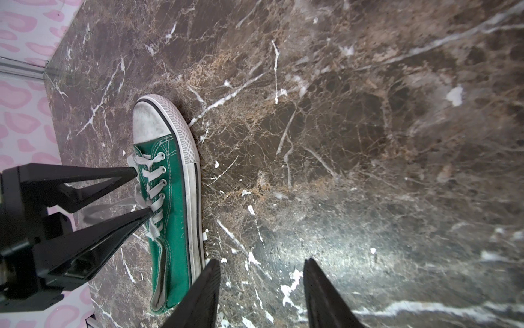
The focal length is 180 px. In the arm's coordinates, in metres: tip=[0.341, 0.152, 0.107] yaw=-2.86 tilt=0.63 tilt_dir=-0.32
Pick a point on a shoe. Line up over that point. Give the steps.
Shoe: at (164, 160)
Where the gripper would land: (311, 209)
Gap right in the picture ≈ -0.173 m
Gap up in the picture ≈ 0.039 m
Picture right, in the arm's axes = (cos(yaw), sin(yaw)) = (cos(-2.86), sin(-2.86)) = (-0.961, -0.278)
Picture up, in the arm's axes = (-sin(yaw), cos(yaw)) = (0.278, -0.961)
Move = gap right · picture right + gap up · picture up = -0.173 · (-0.961, -0.278) + 0.039 · (0.278, -0.961) = (0.177, 0.011) m
Goal = tip + move = (0.341, 0.152) + (0.177, 0.011) = (0.518, 0.163) m
Length of the move = √(0.177² + 0.011²) = 0.177 m
Lined up before moving (within 0.02 m)? 0.177 ≥ 0.02, so no
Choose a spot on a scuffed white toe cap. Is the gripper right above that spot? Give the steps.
Scuffed white toe cap: at (150, 128)
Where the gripper would land: (311, 209)
Gap right in the picture ≈ -0.188 m
Gap up in the picture ≈ 0.075 m
Picture right, in the arm's axes = (cos(yaw), sin(yaw)) = (cos(-2.86), sin(-2.86)) = (-0.961, -0.278)
Picture up, in the arm's axes = (-sin(yaw), cos(yaw)) = (0.278, -0.961)
Move = gap right · picture right + gap up · picture up = -0.188 · (-0.961, -0.278) + 0.075 · (0.278, -0.961) = (0.202, -0.020) m
Goal = tip + move = (0.341, 0.152) + (0.202, -0.020) = (0.543, 0.132) m
Length of the move = √(0.202² + (-0.020)²) = 0.203 m
Lined up (within 0.02 m)? 0.203 ≥ 0.02, so no
